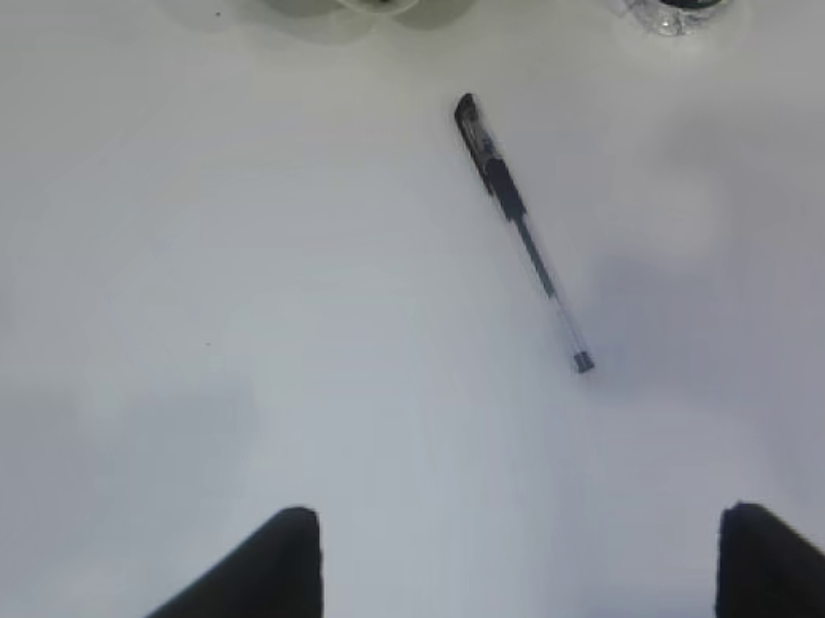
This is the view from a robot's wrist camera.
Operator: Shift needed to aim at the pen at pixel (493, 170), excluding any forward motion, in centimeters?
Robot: Adjust 1.1 centimeters to the left and 2.0 centimeters up.
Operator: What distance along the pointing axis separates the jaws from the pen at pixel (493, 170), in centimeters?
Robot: 28.9 centimeters more.
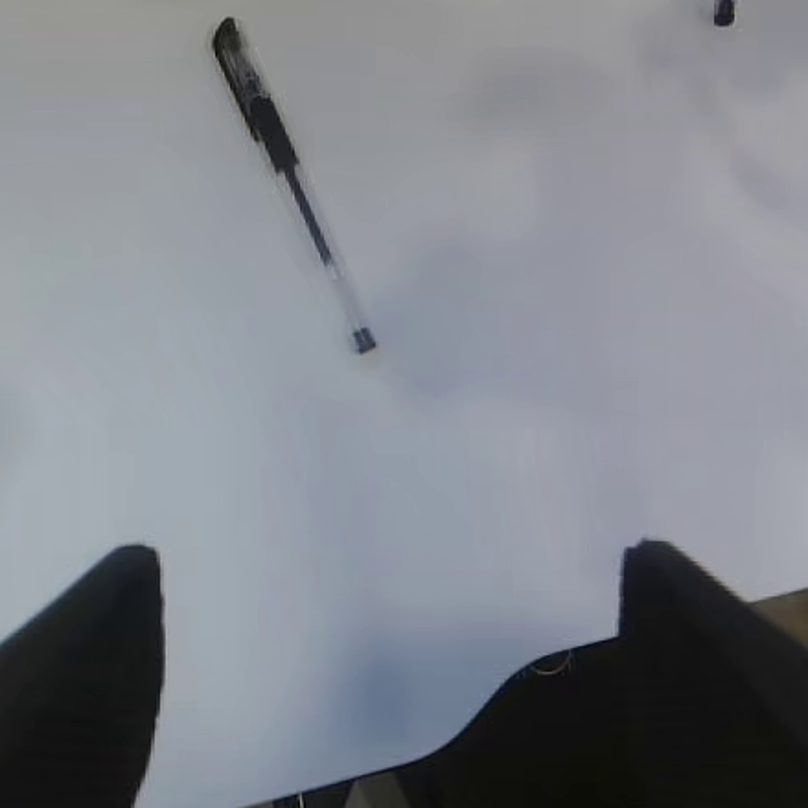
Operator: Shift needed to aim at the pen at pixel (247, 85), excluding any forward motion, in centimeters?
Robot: Adjust 5.8 centimeters to the left and 4.8 centimeters up.
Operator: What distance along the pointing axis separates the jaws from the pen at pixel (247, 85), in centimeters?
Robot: 29.1 centimeters more.
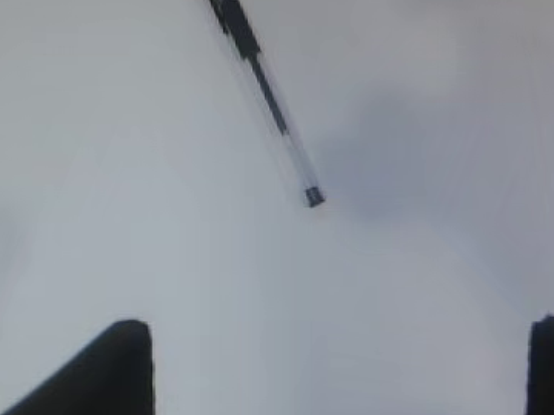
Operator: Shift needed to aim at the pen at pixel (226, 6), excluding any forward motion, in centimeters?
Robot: Adjust 5.6 centimeters to the left and 1.4 centimeters up.
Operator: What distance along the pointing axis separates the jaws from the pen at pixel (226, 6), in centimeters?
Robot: 28.6 centimeters more.
